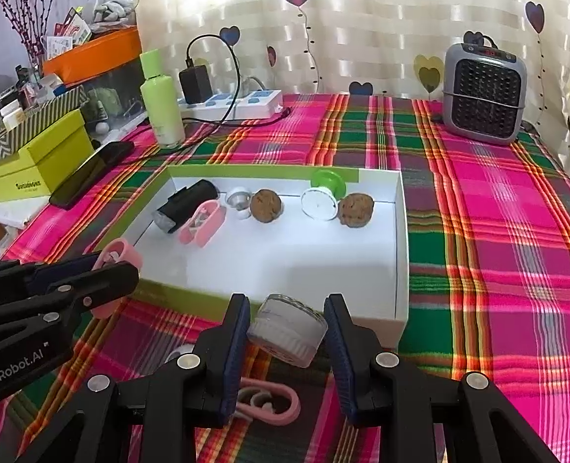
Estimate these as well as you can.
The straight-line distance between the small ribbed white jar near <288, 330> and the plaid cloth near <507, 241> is 22 cm.
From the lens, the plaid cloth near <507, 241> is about 21 cm away.
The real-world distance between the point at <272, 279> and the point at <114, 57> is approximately 57 cm.
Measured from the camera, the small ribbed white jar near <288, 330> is 10 cm away.
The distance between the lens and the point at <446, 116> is 35 cm.
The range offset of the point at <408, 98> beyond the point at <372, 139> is 14 cm.
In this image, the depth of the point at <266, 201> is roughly 26 cm.
